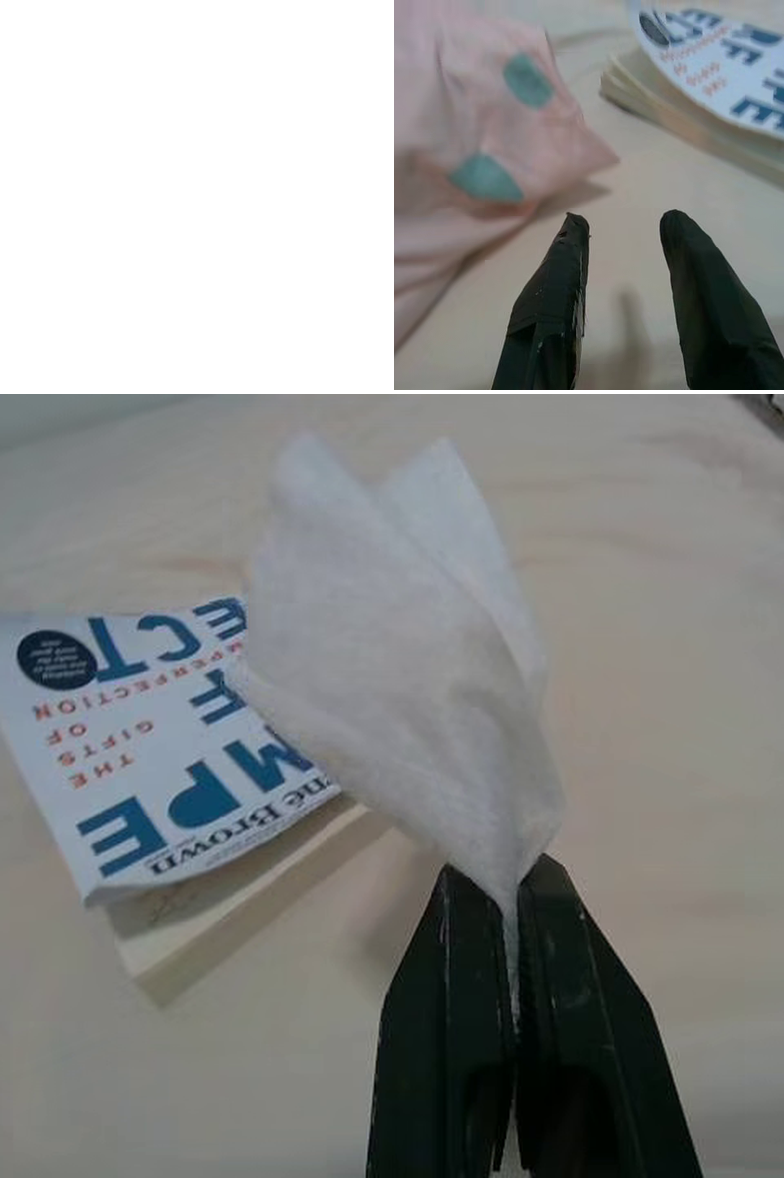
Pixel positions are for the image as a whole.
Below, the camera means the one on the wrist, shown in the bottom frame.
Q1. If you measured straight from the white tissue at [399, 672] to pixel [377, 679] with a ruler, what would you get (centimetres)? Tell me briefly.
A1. Somewhere around 0.3 cm.

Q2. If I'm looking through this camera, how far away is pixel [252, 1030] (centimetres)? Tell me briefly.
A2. Roughly 22.3 cm.

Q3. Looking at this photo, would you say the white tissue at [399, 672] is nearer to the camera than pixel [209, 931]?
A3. yes

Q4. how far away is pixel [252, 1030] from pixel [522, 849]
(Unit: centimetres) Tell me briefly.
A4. 16.3 cm or so.

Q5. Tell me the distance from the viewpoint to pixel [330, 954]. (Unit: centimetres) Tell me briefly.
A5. About 23.3 cm.

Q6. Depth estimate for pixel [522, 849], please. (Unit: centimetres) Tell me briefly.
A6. I'd estimate 9.1 cm.

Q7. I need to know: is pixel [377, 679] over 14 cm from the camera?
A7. no

